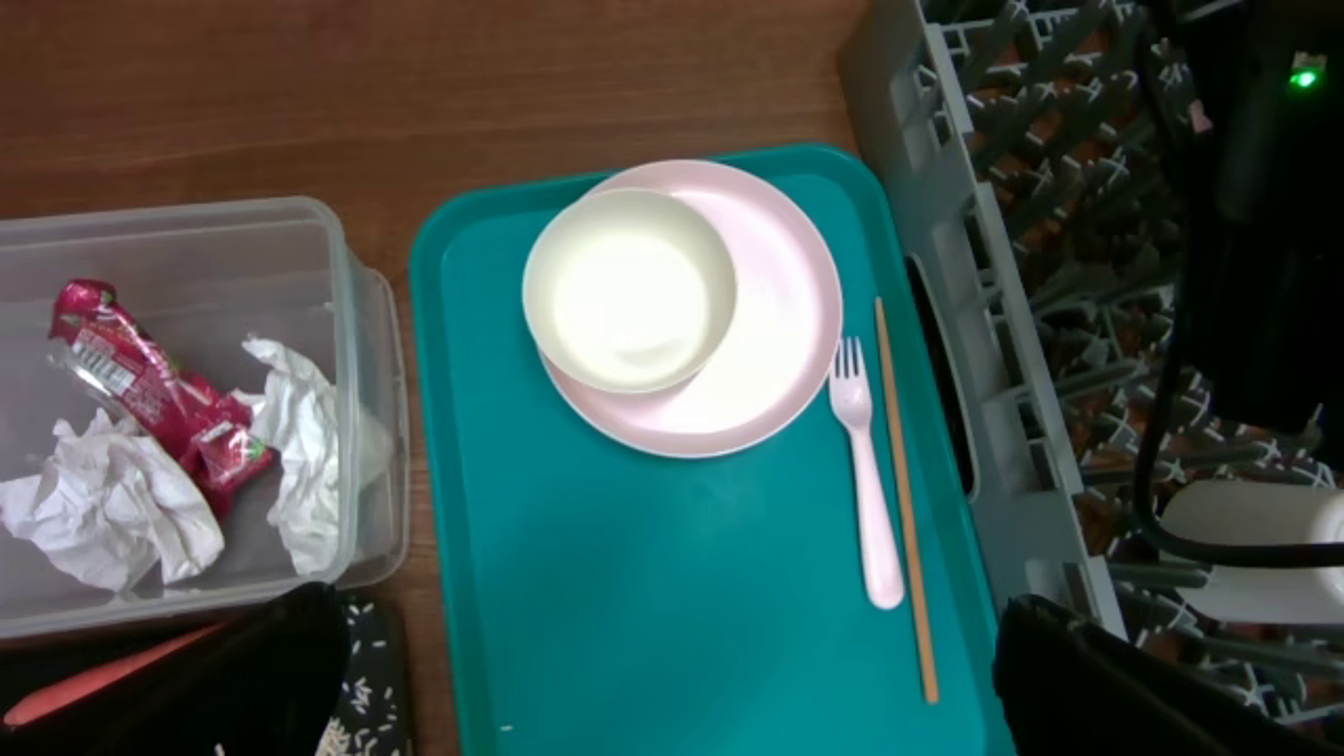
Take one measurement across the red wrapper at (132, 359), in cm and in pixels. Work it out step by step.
Actual span ≈ 12.9 cm
Opposite edges: (63, 288), (248, 478)
Span in pixels = √((248 − 63)² + (478 − 288)²) = 265 px
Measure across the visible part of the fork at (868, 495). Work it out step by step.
Actual span ≈ 15.8 cm
Opposite edges: (840, 343), (890, 607)
Span in pixels = √((890 − 840)² + (607 − 343)²) = 269 px
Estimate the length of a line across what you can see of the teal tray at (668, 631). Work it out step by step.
Actual span ≈ 30.2 cm
Opposite edges: (432, 503), (948, 443)
Span in pixels = √((948 − 432)² + (503 − 443)²) = 519 px
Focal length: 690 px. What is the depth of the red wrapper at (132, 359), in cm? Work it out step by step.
Distance = focal length × actual span ÷ span in pixels = 690 × 12.9 ÷ 265 = 33.6 cm
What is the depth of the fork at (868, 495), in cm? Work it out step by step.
Distance = focal length × actual span ÷ span in pixels = 690 × 15.8 ÷ 269 = 40.5 cm
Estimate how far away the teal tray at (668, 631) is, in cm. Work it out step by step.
Distance = focal length × actual span ÷ span in pixels = 690 × 30.2 ÷ 519 = 40.2 cm
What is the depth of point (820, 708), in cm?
38.4
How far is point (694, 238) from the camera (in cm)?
41.4
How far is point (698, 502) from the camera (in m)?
0.404
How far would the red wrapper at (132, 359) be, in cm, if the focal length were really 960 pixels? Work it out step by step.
Distance = focal length × actual span ÷ span in pixels = 960 × 12.9 ÷ 265 = 46.7 cm
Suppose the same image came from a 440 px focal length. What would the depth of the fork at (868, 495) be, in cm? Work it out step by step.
Distance = focal length × actual span ÷ span in pixels = 440 × 15.8 ÷ 269 = 25.8 cm
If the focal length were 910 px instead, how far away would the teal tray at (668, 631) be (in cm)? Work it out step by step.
Distance = focal length × actual span ÷ span in pixels = 910 × 30.2 ÷ 519 = 53.0 cm
